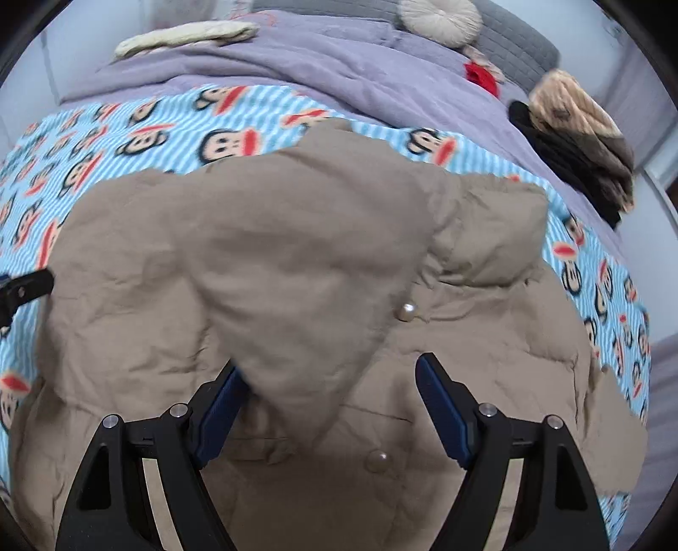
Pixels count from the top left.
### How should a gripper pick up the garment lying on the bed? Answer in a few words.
Pinch a fabric fold and lift gently.

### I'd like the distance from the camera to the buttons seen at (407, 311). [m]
Looking through the camera, the buttons seen at (407, 311) is about 0.156 meters away.

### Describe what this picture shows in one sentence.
A crumpled, buttoned garment lies on a patterned sheet on a bed, with black gripper jaws reaching in from the bottom of the view.

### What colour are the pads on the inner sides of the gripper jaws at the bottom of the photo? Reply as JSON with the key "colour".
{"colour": "dark blue"}

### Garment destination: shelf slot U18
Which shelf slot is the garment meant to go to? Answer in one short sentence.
The garment should go to shelf slot U18.

